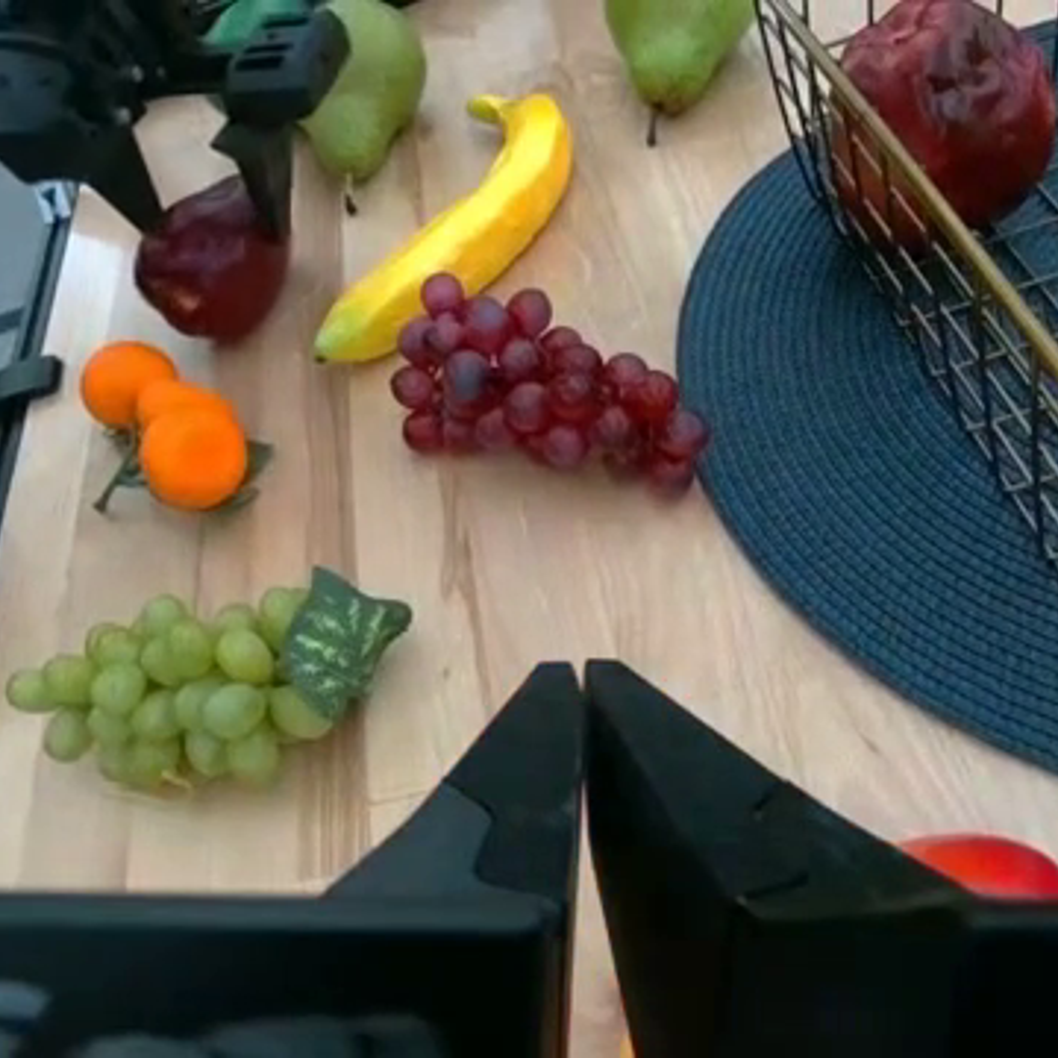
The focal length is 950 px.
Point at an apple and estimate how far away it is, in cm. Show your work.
Location: (213, 260)
Opposite edges: (171, 210), (258, 328)
Apparent span = sqrt((258 - 171)^2 + (328 - 210)^2) = 147 px
Physical span: about 6.8 cm
Depth = focal length * physical span / apparent span = 950 * 6.8 / 147 = 43.9 cm
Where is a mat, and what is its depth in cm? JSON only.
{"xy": [953, 468], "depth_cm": 32.9}
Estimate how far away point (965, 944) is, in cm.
3.5
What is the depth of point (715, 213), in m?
0.44
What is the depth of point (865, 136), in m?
0.28
